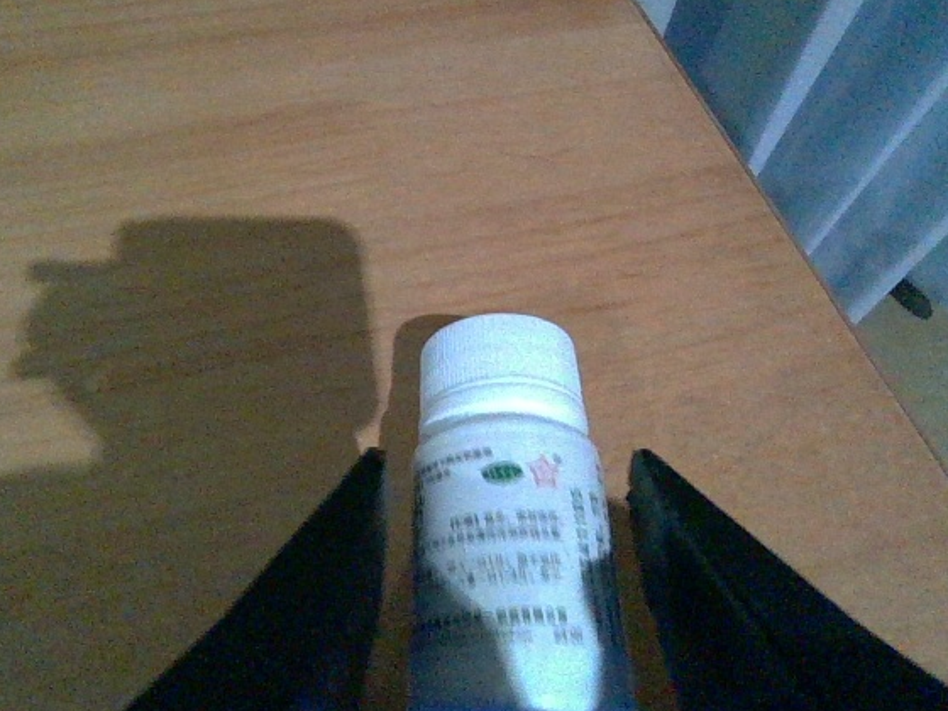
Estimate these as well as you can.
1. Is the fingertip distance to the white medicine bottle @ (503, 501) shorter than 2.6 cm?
yes
